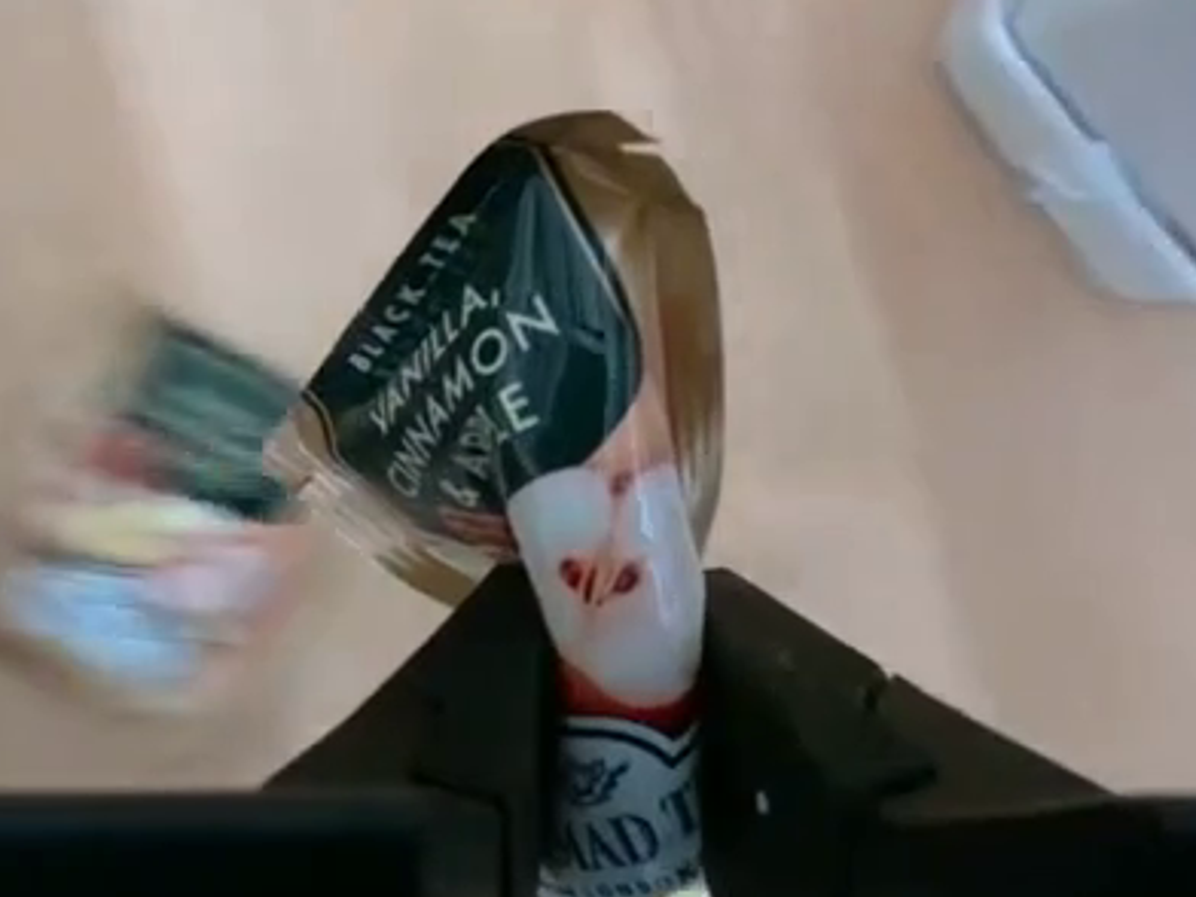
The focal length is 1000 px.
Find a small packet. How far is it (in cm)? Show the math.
Location: (144, 587)
Edge pixels: (86, 687), (251, 357)
Apparent size = √((251 - 86)² + (687 - 357)²) = 369 px
Physical size ≈ 7.3 cm
Depth = focal length × physical size / apparent size = 1000 × 7.3 / 369 = 19.8 cm
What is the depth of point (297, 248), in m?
0.204
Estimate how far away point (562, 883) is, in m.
0.089
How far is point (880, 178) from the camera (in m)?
0.214
